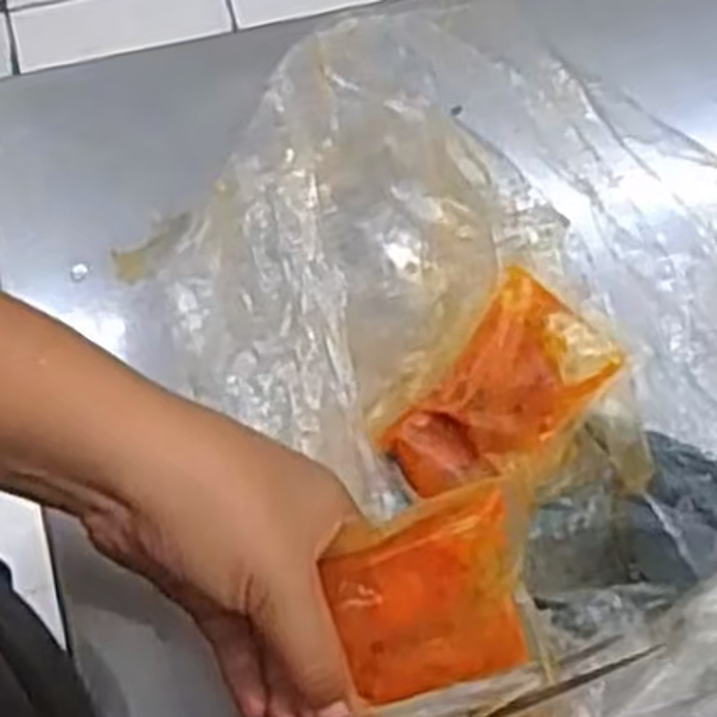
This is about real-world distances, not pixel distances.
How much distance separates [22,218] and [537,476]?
0.285m

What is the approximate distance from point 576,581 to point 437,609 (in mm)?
154

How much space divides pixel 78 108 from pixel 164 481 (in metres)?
0.317

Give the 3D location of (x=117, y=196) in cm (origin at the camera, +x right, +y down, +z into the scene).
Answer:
(-12.4, -8.3, 61.5)

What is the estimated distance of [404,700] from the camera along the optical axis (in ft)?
1.346

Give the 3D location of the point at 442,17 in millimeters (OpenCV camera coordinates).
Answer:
(38, -151, 530)

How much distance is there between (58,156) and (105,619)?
0.921 feet

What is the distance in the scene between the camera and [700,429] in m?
0.590

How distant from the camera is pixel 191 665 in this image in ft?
2.410

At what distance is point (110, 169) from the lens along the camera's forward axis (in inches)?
24.41

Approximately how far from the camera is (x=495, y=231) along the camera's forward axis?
55.7 cm

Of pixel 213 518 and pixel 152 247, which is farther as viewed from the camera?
pixel 152 247

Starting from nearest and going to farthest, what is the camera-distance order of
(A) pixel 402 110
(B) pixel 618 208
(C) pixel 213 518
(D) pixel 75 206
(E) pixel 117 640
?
(C) pixel 213 518 < (A) pixel 402 110 < (B) pixel 618 208 < (D) pixel 75 206 < (E) pixel 117 640

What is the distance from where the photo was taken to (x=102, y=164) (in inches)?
24.44

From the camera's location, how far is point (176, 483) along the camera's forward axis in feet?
1.236

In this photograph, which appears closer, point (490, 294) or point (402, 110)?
point (402, 110)

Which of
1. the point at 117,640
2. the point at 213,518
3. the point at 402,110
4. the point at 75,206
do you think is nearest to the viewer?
the point at 213,518

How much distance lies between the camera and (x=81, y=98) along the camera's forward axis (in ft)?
2.062

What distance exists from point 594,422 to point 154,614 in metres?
0.313

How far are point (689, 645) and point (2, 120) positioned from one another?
1.362 feet

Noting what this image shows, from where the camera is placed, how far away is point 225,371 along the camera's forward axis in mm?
477

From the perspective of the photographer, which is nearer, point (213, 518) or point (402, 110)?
point (213, 518)

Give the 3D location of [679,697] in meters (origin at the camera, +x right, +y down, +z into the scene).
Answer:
(0.120, 0.127, 0.474)
